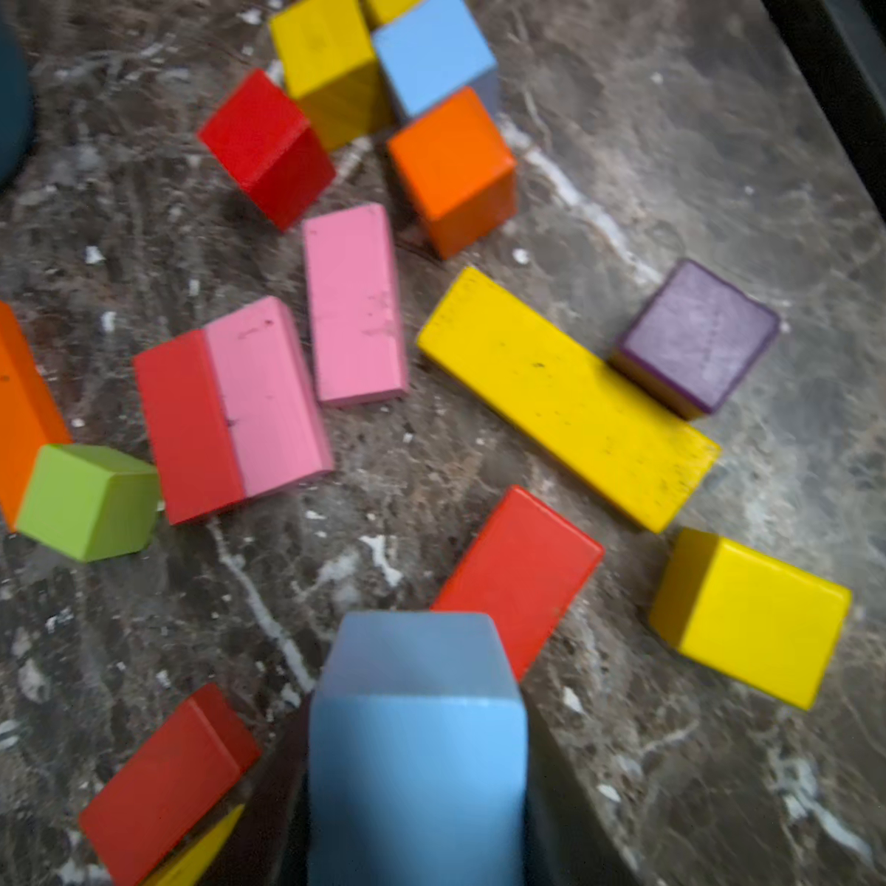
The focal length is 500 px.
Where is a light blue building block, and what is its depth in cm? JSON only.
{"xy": [419, 746], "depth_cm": 6.7}
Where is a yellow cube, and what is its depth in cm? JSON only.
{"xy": [744, 613], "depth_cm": 12.1}
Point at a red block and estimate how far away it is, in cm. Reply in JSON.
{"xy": [528, 564], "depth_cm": 13.3}
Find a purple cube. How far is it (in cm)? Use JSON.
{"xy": [700, 334], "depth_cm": 12.9}
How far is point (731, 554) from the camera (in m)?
0.12
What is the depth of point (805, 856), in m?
0.14
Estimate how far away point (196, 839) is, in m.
0.17
